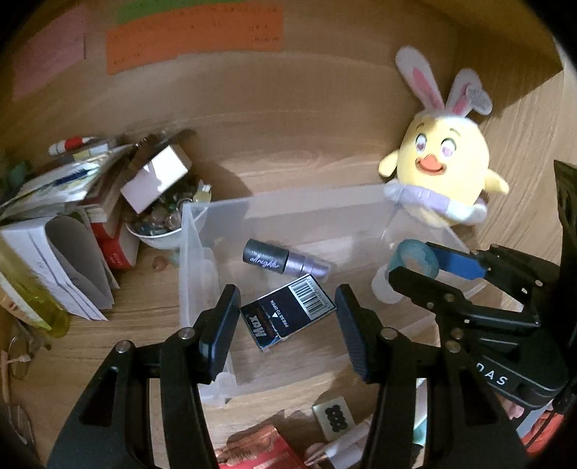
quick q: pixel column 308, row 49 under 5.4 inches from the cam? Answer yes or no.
No

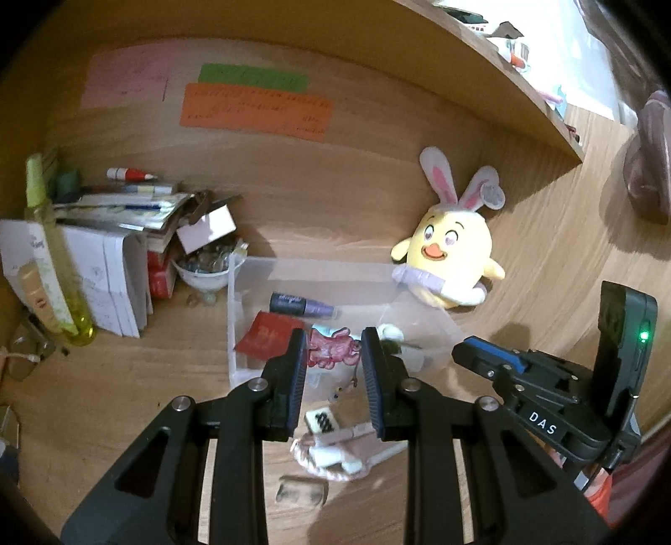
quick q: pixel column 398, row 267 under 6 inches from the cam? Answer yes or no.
No

